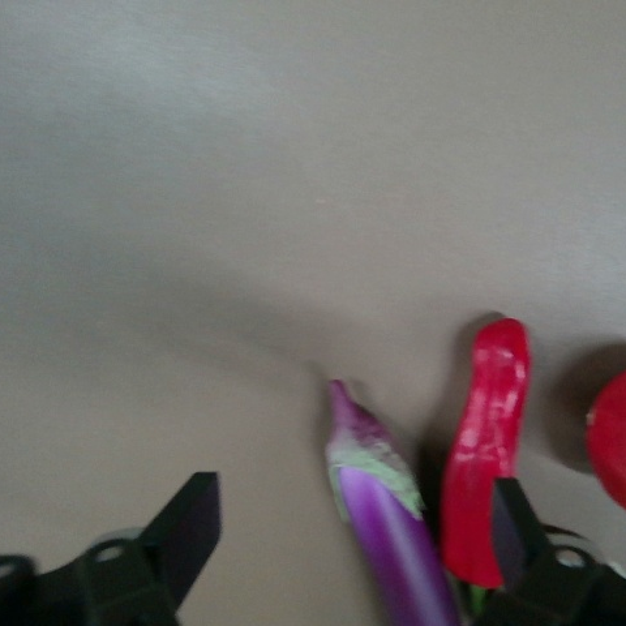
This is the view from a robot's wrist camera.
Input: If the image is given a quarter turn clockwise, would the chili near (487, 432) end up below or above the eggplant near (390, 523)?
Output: below
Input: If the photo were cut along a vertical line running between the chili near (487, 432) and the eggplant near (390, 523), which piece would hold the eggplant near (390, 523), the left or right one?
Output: left
